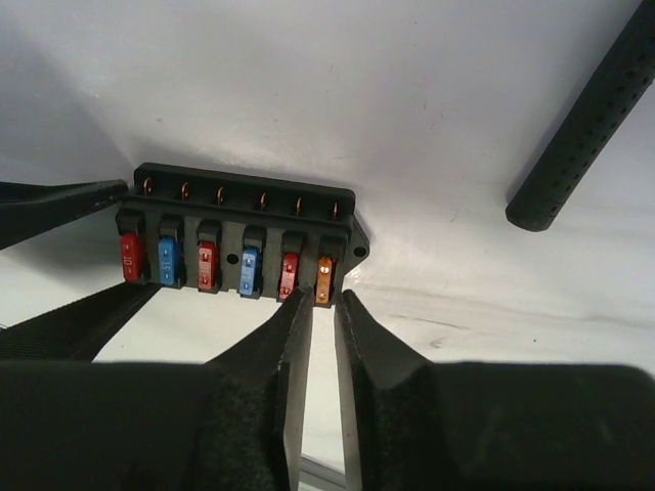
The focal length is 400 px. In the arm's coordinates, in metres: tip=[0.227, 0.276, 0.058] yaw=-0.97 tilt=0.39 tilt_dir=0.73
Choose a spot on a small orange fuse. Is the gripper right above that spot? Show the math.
Small orange fuse: at (325, 265)
Going straight down, the gripper lands at: (320, 265)
Error right in the image ≈ 0.002 m
Error up in the image ≈ 0.000 m
Image right, in the arm's axes = (cos(yaw), sin(yaw)) = (cos(-0.97), sin(-0.97)) = (0.565, -0.825)
Image up, in the arm's axes = (-sin(yaw), cos(yaw)) = (0.825, 0.565)
Move = error right × image right + error up × image up = 0.002 × (0.565, -0.825) + 0.000 × (0.825, 0.565) = (0.001, -0.002) m
Goal = tip + move = (0.227, 0.276) + (0.001, -0.002) = (0.228, 0.274) m
Distance to move = √(0.001² + (-0.002)²) = 0.002 m
Lined up (within 0.02 m)? 0.002 < 0.02, so yes
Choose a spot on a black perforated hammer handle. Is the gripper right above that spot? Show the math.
Black perforated hammer handle: at (624, 74)
Going straight down, the gripper lands at: (320, 265)
Error right in the image ≈ 0.104 m
Error up in the image ≈ 0.074 m
Image right, in the arm's axes = (cos(yaw), sin(yaw)) = (cos(-0.97), sin(-0.97)) = (0.565, -0.825)
Image up, in the arm's axes = (-sin(yaw), cos(yaw)) = (0.825, 0.565)
Move = error right × image right + error up × image up = 0.104 × (0.565, -0.825) + 0.074 × (0.825, 0.565) = (0.120, -0.044) m
Goal = tip + move = (0.227, 0.276) + (0.120, -0.044) = (0.347, 0.232) m
Distance to move = √(0.120² + (-0.044)²) = 0.128 m
Lined up (within 0.02 m)? 0.128 ≥ 0.02, so no
